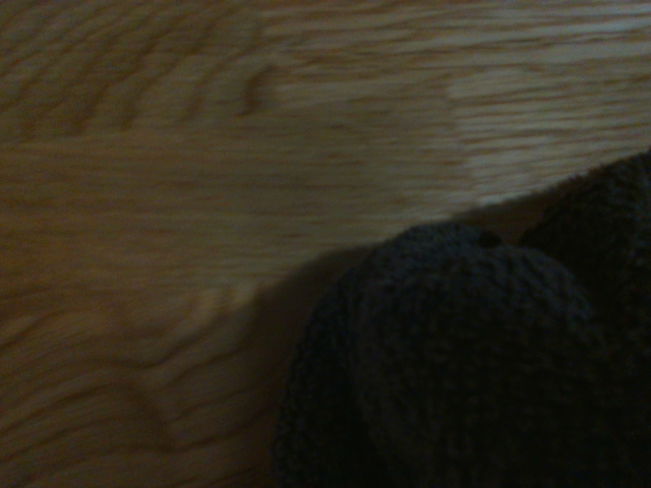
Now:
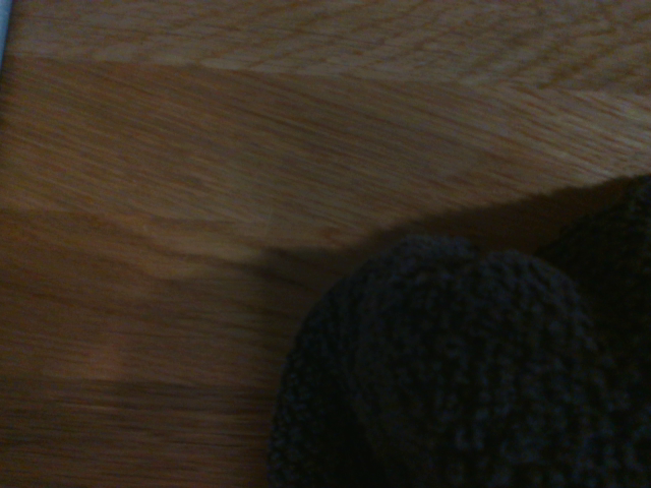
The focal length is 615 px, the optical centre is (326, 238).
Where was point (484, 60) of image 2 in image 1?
out of view
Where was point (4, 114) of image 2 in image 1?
out of view
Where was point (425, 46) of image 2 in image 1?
out of view
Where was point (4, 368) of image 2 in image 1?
out of view
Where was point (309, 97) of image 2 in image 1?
out of view
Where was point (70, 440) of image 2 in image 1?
out of view
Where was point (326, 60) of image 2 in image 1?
out of view
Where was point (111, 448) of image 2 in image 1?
out of view
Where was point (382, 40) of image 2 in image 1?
out of view
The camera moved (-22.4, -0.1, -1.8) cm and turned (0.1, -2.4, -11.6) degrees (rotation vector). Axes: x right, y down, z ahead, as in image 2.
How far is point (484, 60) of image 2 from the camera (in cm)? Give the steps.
In image 1: out of view, so can't triangulate
Depth by eye ~ 21.1 cm
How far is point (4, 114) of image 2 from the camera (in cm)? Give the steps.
In image 1: out of view, so can't triangulate
Depth by eye ~ 20.6 cm
